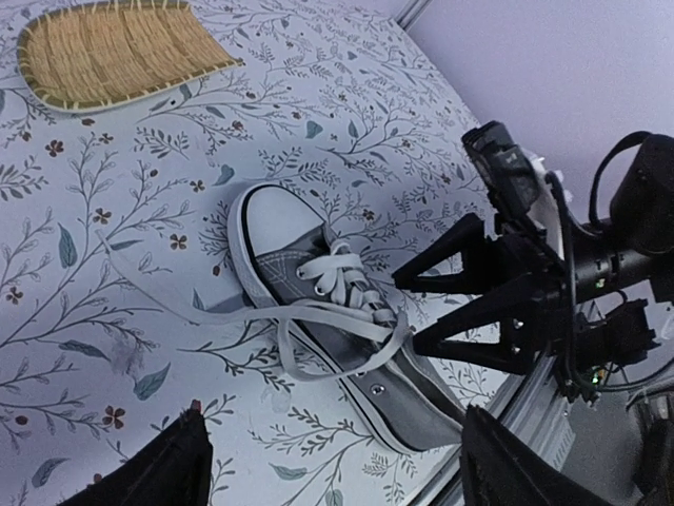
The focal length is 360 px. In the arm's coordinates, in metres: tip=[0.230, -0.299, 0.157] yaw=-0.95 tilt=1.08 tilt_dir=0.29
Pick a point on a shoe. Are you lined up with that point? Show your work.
Shoe: at (316, 284)
Where the gripper would land, going straight down: (215, 431)
Offset right in the picture ≈ 0.045 m
Offset up in the picture ≈ 0.098 m
Picture right, in the arm's axes = (cos(yaw), sin(yaw)) = (cos(-0.95), sin(-0.95)) = (0.582, -0.813)
Picture up, in the arm's axes = (-sin(yaw), cos(yaw)) = (0.813, 0.582)
Move = offset right × picture right + offset up × picture up = 0.045 × (0.582, -0.813) + 0.098 × (0.813, 0.582) = (0.106, 0.020) m
Goal = tip + move = (0.230, -0.299) + (0.106, 0.020) = (0.336, -0.279) m
Distance to move = √(0.106² + 0.020²) = 0.108 m
Lined up (within 0.02 m)? 0.108 ≥ 0.02, so no
